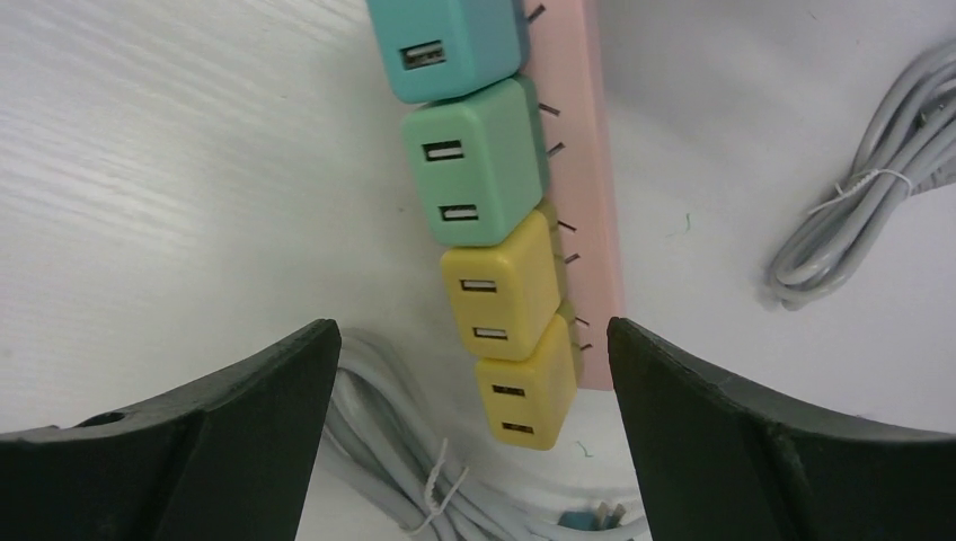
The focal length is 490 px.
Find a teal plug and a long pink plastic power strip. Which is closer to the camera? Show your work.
Teal plug: pixel (472, 138), depth ≈ 12.4 cm
Long pink plastic power strip: pixel (563, 68), depth ≈ 14.6 cm
Comparison: 12.4 < 14.6
Answer: teal plug
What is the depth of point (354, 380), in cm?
18.7
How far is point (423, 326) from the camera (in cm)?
21.6
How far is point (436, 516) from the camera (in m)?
0.199
